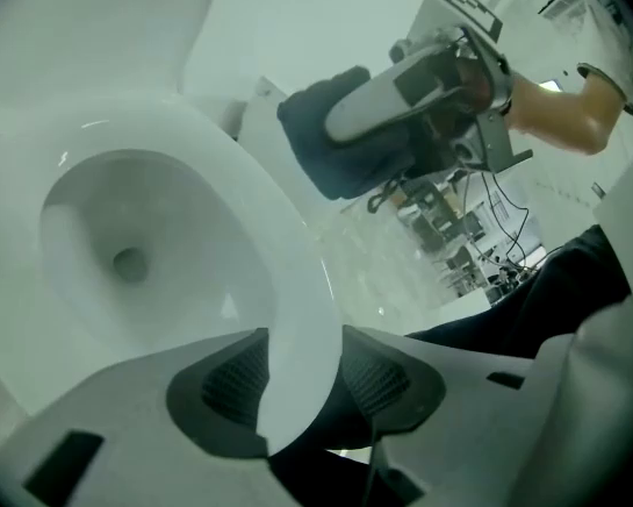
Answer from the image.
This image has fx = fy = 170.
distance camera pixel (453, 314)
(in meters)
The depth is 1.761 m.
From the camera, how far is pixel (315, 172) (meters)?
Estimated at 0.120 m.
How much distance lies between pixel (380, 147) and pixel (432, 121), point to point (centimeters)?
The distance is about 5.2 cm.
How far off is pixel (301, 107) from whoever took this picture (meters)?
0.104 m or so.
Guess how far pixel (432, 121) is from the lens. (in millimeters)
Close to 102 mm.
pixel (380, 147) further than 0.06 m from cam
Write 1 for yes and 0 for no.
1
